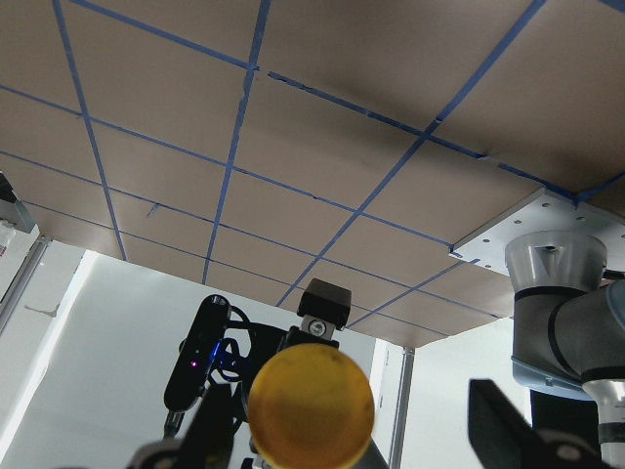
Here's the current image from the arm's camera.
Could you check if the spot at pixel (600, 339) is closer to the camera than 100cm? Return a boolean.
True
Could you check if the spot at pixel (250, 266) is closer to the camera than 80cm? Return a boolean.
False
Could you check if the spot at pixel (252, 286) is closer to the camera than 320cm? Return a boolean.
True
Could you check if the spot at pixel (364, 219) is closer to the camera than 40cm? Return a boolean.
False
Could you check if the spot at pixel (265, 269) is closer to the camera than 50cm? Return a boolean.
False
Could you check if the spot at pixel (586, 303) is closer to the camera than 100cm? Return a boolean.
True
